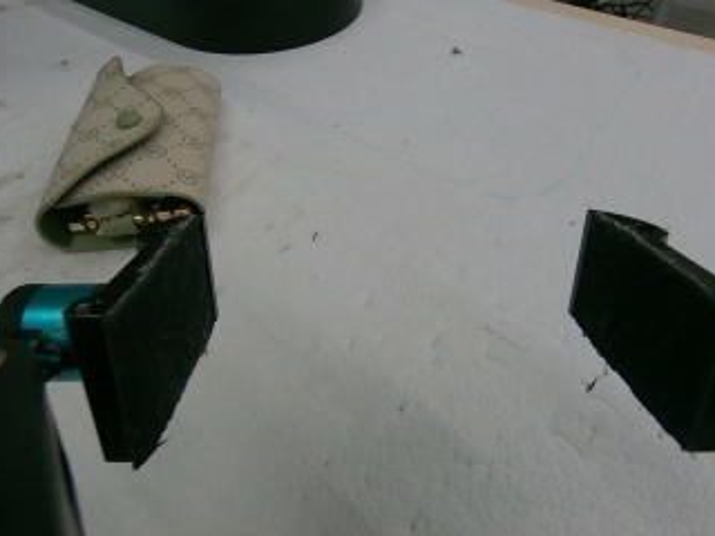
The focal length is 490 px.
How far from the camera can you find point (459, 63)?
29.2 centimetres

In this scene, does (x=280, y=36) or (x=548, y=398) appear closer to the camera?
(x=548, y=398)

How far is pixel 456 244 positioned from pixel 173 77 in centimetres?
16.1

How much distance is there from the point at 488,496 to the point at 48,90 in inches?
12.22

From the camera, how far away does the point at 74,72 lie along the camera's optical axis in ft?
0.961

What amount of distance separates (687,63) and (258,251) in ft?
0.921

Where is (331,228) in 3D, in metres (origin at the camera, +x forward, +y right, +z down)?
(0.200, -0.011, -0.016)

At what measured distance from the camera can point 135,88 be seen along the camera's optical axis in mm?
218

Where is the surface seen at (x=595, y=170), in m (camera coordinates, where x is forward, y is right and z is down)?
(0.224, 0.110, -0.045)

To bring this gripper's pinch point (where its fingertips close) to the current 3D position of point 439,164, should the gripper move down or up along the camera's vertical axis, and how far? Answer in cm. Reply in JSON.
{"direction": "up", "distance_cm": 5.5}

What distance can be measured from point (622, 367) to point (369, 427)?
0.246 ft

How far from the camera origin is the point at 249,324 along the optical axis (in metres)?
0.170

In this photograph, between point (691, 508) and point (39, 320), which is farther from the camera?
point (691, 508)

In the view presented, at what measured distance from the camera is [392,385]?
6.05 inches

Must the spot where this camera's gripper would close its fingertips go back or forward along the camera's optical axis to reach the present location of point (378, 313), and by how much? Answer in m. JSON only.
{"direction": "forward", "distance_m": 0.059}

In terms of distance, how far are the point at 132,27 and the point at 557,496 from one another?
37.2 cm

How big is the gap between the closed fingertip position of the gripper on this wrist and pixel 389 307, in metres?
0.062

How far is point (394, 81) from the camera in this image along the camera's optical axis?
279 mm

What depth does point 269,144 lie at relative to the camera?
240mm

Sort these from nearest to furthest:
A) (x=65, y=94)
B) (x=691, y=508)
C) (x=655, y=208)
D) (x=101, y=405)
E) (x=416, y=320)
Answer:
(x=101, y=405) → (x=691, y=508) → (x=416, y=320) → (x=655, y=208) → (x=65, y=94)

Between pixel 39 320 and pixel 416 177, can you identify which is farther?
pixel 416 177

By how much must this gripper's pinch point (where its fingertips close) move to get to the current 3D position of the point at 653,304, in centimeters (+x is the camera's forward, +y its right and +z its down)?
(-2.7, 4.4, 0.0)

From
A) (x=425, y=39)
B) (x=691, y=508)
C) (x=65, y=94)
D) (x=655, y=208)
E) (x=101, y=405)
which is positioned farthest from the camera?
(x=425, y=39)

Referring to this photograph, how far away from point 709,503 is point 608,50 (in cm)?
26.9

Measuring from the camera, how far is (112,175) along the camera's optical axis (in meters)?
0.184

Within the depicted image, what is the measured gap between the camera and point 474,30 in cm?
32.3

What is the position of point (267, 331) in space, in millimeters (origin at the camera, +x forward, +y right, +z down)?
(168, -31, 22)
